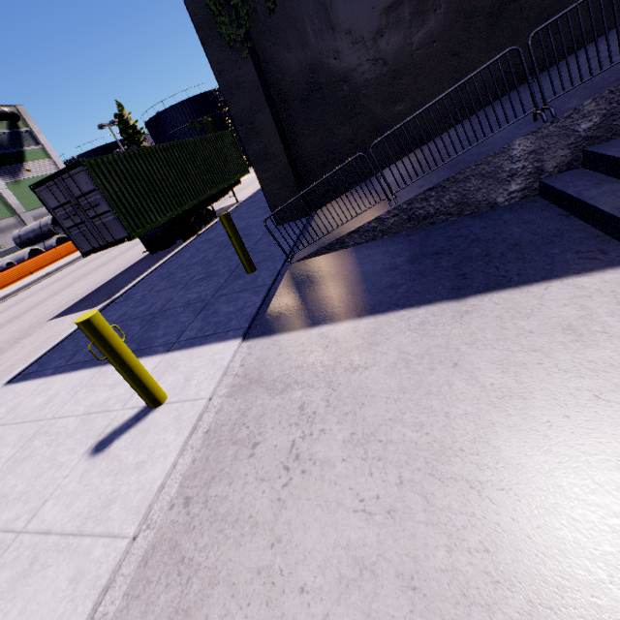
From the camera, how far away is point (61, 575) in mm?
2123

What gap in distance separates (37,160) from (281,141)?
43.0 meters

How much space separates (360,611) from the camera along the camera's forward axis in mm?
1474

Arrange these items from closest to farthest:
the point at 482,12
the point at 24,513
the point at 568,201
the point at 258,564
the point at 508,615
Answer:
1. the point at 508,615
2. the point at 258,564
3. the point at 24,513
4. the point at 568,201
5. the point at 482,12

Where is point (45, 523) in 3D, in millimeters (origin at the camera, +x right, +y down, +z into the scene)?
(-2192, 1767, 2564)

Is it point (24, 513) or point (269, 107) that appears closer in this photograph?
point (24, 513)

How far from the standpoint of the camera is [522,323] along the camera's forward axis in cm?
262

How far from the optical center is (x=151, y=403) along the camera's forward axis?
11.0ft

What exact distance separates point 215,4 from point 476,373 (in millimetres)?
8118

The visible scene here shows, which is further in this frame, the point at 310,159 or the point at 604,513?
the point at 310,159

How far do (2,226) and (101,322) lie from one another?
40.8 meters

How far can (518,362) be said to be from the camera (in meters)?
2.31

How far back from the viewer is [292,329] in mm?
3830

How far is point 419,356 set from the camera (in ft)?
8.91

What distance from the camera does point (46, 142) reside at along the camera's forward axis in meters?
36.3

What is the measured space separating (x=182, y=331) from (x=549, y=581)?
4.72 meters

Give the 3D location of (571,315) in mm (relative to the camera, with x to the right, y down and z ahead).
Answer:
(2110, 43, 2506)

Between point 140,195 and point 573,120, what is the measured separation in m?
11.2

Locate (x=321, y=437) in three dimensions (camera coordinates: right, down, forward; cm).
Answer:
(9, 97, 237)

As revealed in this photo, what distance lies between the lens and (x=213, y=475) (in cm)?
243

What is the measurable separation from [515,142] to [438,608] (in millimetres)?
5110

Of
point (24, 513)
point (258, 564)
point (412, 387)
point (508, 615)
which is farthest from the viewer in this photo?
point (24, 513)

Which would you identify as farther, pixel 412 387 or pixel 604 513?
pixel 412 387
